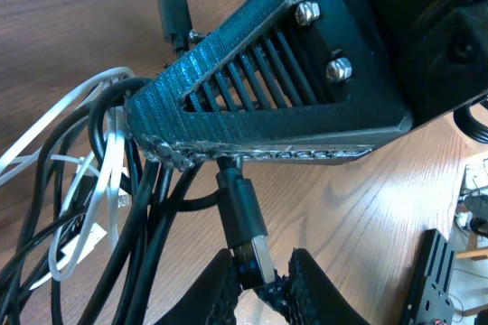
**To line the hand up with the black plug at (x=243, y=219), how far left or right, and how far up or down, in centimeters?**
left: 0.5 centimeters, up: 2.0 centimeters

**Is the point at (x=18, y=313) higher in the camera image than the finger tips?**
no

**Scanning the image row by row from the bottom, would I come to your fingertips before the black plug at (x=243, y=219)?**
yes

